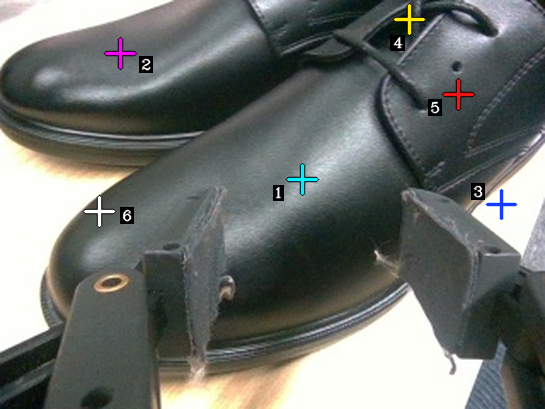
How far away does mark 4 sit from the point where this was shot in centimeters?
13.3
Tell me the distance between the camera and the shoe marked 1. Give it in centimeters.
12.8
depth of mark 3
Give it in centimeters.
21.4
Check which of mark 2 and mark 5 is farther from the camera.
mark 2
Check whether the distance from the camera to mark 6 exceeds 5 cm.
yes
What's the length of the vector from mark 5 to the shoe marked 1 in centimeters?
6.7
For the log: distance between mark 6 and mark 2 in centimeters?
9.6
